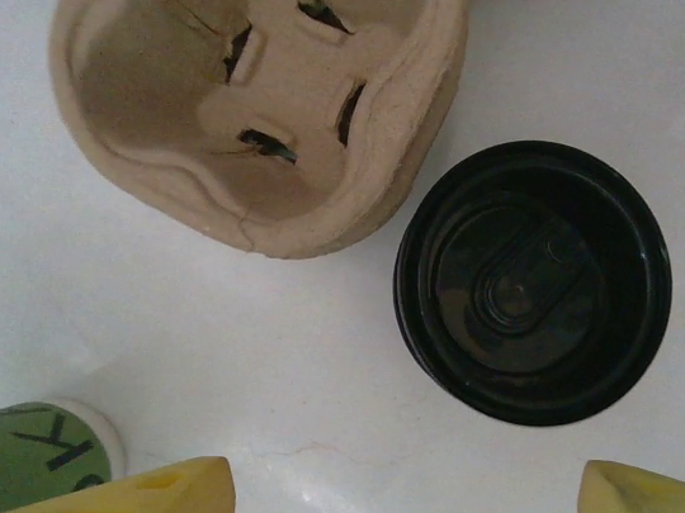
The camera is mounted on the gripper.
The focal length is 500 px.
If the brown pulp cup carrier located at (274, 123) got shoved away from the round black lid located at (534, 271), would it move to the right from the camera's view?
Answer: no
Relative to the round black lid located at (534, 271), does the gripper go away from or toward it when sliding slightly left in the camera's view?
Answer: away from
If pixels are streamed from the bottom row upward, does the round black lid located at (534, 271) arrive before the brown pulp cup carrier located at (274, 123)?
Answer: yes
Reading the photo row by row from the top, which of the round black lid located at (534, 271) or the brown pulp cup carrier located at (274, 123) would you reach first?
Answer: the brown pulp cup carrier
